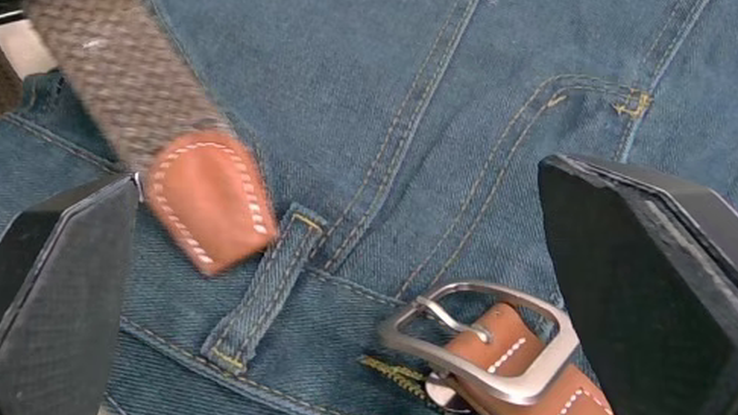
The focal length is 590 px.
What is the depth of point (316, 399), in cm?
16.3
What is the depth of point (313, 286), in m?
0.186
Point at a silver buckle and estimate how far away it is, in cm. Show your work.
Pixel: (524, 388)
Edges: (415, 300), (561, 368)
Apparent size = √((561 - 415)² + (368 - 300)²) = 161 px
Actual size ≈ 4.3 cm
Distance = focal length × actual size / apparent size = 590 × 4.3 / 161 = 15.8 cm
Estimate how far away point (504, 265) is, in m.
0.187
